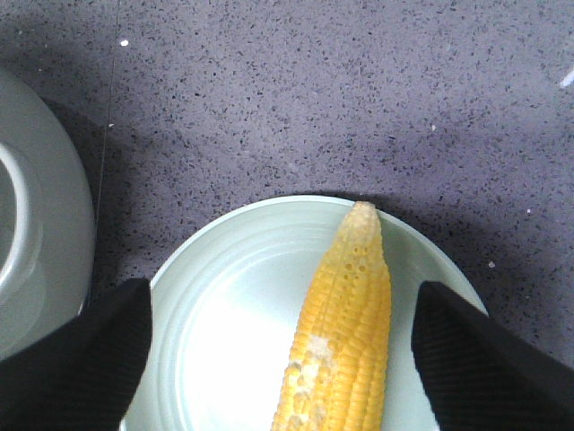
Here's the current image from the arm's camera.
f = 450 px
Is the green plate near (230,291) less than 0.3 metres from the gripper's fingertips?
Yes
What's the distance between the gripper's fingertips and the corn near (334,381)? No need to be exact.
Around 0.08 metres to the corn near (334,381).
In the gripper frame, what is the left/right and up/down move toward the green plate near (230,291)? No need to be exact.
It's 0.03 metres to the left and 0.06 metres down in the gripper's frame.
